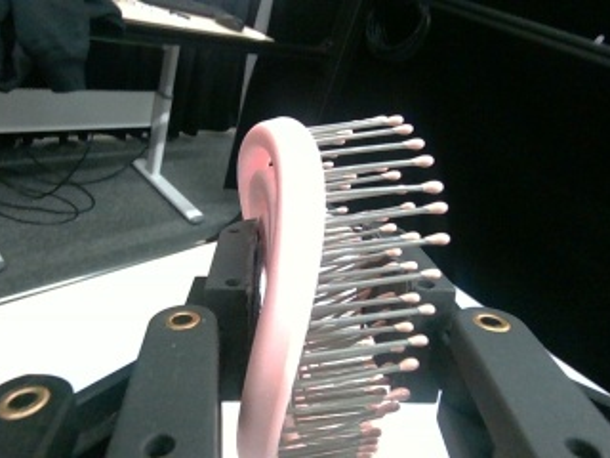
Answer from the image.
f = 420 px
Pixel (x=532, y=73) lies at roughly 114.3cm from the camera.
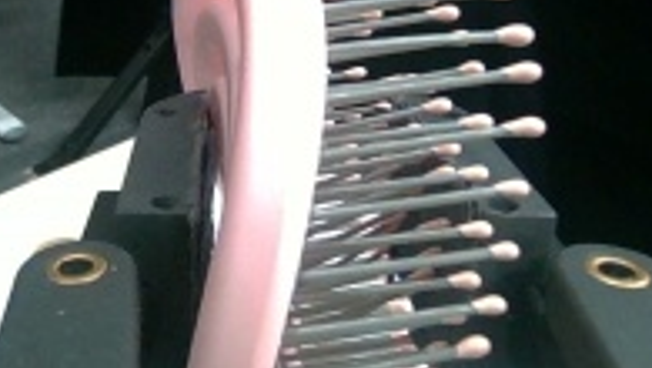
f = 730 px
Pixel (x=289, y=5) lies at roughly 6.8cm from the camera.
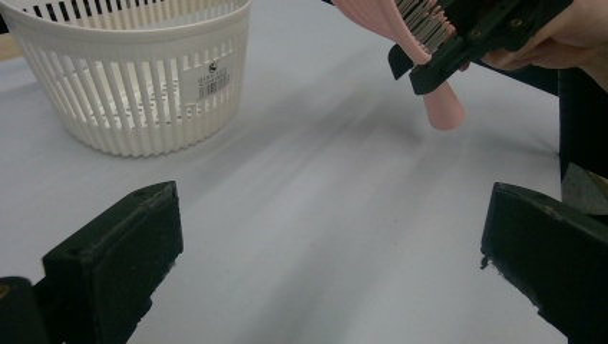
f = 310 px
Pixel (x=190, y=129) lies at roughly 23.8cm from the camera.
